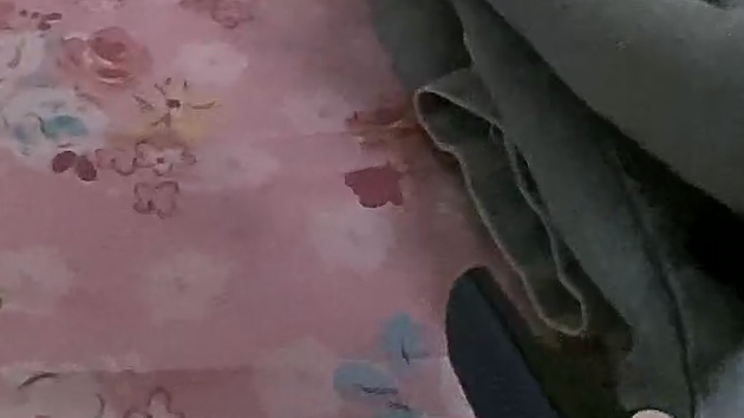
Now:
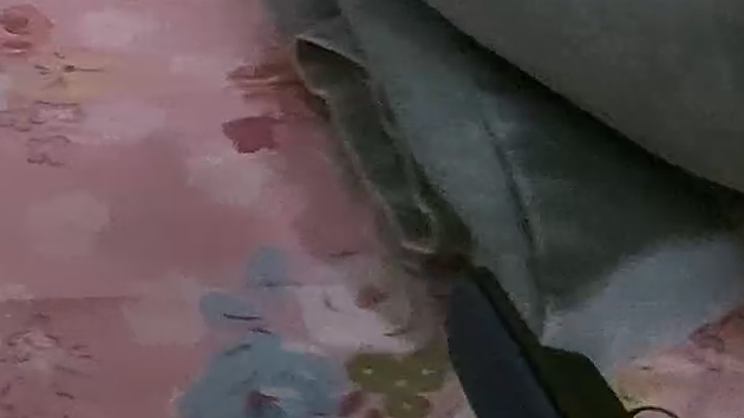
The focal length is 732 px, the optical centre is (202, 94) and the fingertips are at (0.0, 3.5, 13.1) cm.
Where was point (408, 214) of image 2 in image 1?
[548, 289]
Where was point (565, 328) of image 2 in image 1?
out of view
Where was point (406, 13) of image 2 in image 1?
[538, 79]
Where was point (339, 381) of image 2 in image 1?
out of view
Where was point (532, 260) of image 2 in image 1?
[683, 357]
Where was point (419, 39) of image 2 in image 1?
[552, 106]
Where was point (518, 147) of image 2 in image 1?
[659, 231]
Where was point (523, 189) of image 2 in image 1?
[673, 282]
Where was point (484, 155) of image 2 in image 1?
[626, 235]
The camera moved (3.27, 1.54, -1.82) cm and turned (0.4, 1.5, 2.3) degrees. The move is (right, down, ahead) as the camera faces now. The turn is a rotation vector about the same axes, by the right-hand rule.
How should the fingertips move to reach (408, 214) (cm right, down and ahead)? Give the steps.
In image 1: (548, 289)
Lens distortion: too large to triangulate
Estimated depth ≈ 19.5 cm
Right of the camera ≈ 5.7 cm
Down from the camera ≈ 3.3 cm
From the fingertips = (right, down, depth) - fingertips = (5.7, 3.3, 19.5) - (0.0, 3.5, 13.1) = (5.7, -0.2, 6.4) cm
Is that point where the fingertips would close? no
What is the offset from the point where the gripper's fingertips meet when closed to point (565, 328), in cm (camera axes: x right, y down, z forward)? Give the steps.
In image 1: out of view, so can't triangulate
Estimated depth ≈ 14.0 cm
Right of the camera ≈ 7.9 cm
Down from the camera ≈ 5.1 cm
From the fingertips = (right, down, depth) - fingertips = (7.9, 5.1, 14.0) - (0.0, 3.5, 13.1) = (7.9, 1.6, 0.9) cm
Is that point where the fingertips would close? no
